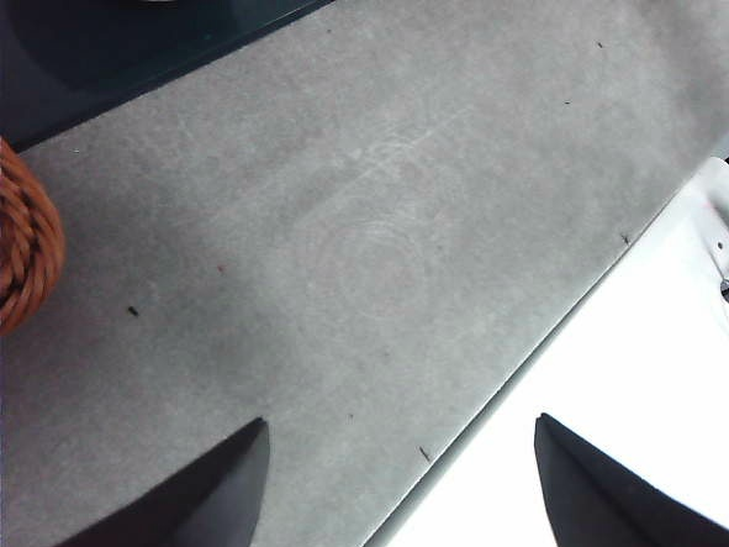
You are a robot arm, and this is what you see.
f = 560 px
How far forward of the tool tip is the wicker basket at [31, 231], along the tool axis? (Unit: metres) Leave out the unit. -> 0.076
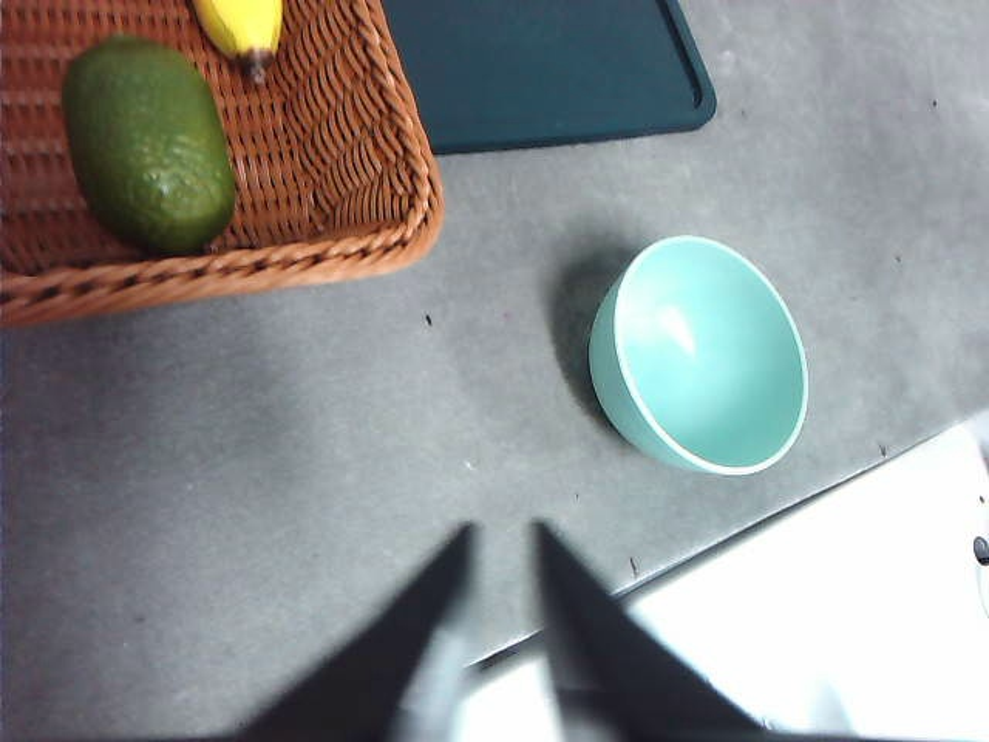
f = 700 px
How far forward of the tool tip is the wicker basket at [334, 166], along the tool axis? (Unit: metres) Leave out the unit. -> 0.215
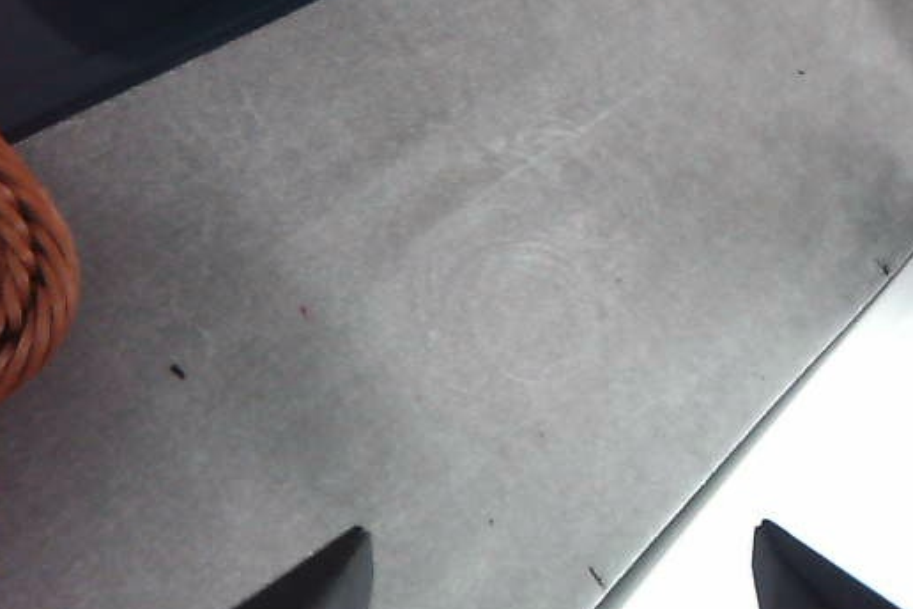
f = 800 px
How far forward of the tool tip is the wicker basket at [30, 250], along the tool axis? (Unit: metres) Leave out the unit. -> 0.076
